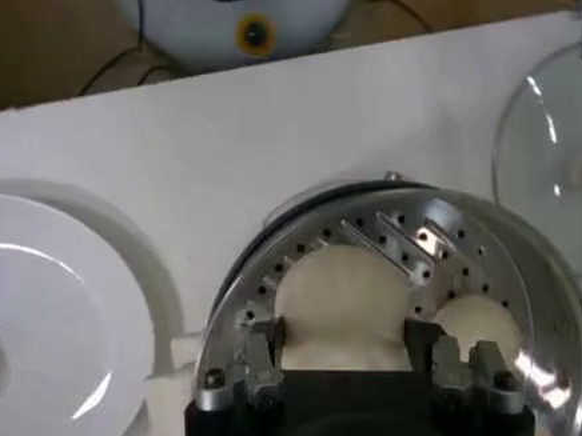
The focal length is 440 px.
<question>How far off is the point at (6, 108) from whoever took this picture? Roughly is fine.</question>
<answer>118 cm</answer>
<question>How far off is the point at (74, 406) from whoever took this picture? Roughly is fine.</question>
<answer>50 cm</answer>
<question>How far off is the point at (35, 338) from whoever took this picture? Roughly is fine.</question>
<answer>49 cm</answer>
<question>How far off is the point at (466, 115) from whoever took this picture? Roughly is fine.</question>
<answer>50 cm</answer>
